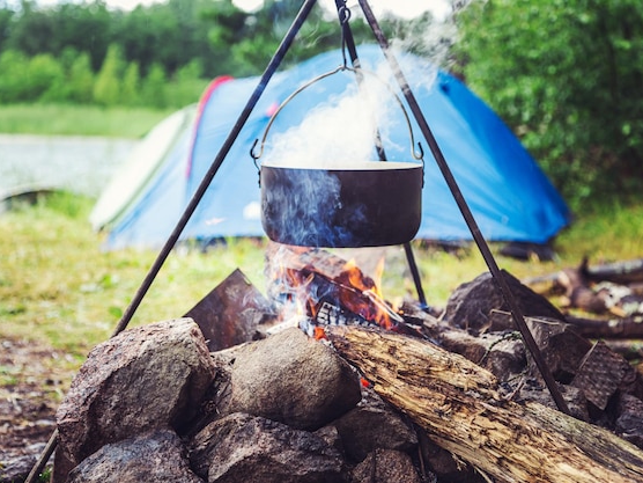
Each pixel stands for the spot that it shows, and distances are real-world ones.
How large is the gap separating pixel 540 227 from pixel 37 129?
19.2 m

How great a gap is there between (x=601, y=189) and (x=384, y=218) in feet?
20.0

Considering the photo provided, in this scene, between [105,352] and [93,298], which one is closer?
[105,352]

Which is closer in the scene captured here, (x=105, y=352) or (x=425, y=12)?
(x=105, y=352)

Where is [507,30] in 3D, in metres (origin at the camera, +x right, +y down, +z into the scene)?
(1.91, -2.16, 7.75)

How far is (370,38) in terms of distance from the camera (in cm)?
1248

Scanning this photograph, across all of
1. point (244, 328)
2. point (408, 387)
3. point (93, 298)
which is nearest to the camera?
point (408, 387)

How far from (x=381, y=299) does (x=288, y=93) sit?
3.92 metres

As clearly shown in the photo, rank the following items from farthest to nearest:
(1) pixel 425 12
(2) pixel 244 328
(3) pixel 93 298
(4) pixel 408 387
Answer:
(3) pixel 93 298
(1) pixel 425 12
(2) pixel 244 328
(4) pixel 408 387

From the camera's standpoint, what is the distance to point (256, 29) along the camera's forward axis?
12.8 meters

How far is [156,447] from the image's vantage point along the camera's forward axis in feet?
7.98

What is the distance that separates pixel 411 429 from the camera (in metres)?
2.58

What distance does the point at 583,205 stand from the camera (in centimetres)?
819

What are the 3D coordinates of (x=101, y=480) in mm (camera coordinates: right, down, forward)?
(-681, 737, 2358)

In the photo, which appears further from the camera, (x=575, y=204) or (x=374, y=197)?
(x=575, y=204)

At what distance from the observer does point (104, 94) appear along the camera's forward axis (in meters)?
29.6

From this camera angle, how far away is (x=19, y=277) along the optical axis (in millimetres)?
6368

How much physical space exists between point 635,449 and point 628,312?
310 cm

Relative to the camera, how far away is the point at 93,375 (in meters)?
2.63

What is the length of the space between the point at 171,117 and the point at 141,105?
897 inches

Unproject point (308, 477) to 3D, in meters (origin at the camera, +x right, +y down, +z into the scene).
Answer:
(-0.04, 0.73, 2.36)

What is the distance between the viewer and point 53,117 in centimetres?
2523

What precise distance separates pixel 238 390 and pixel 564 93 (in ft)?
19.6
